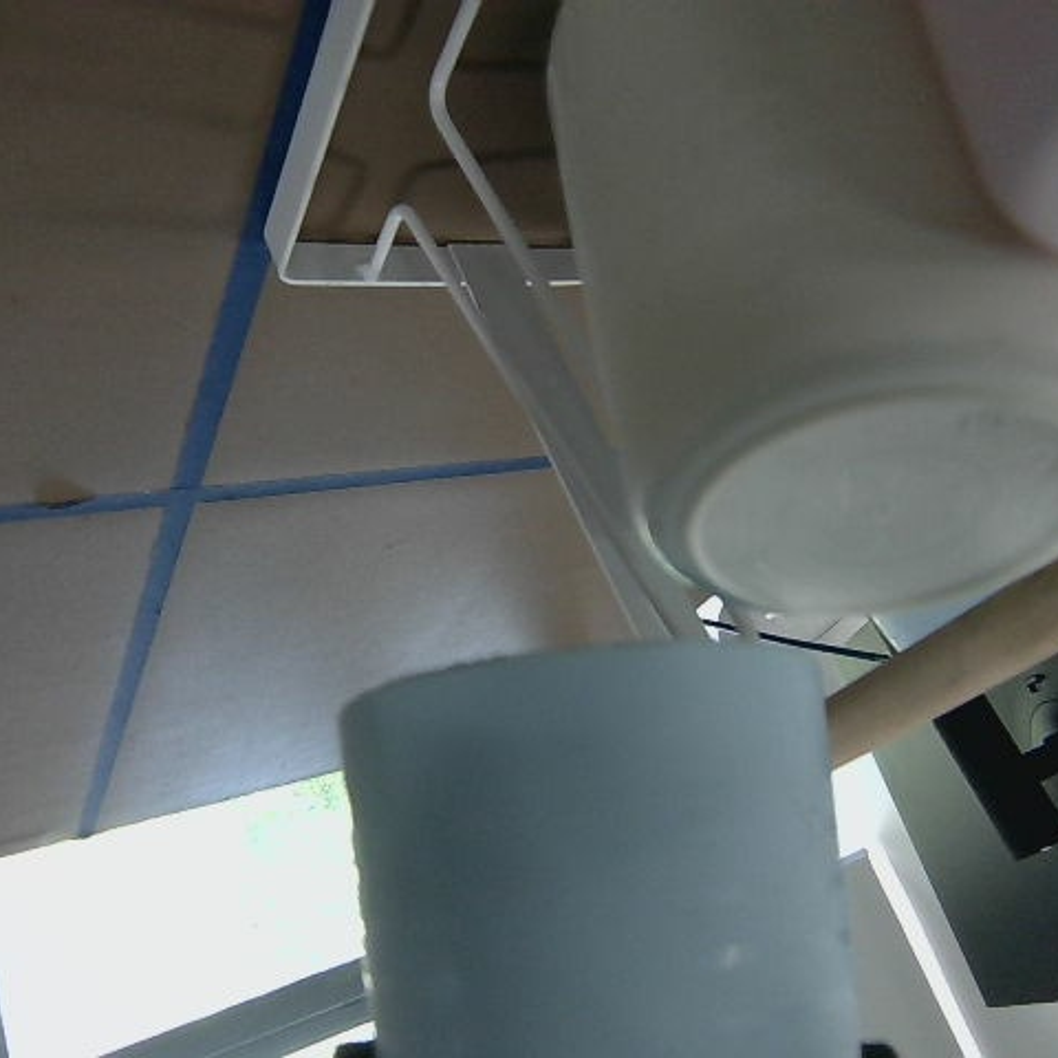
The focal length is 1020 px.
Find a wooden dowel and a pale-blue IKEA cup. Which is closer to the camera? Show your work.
Wooden dowel: at (1054, 598), depth ≈ 16.0 cm
Pale-blue IKEA cup: at (591, 860), depth ≈ 9.8 cm
Depths: 9.8 < 16.0
Answer: pale-blue IKEA cup
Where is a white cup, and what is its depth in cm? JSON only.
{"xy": [856, 375], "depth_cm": 9.7}
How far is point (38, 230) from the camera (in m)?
0.24
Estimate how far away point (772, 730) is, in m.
0.11
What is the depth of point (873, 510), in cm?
11.5
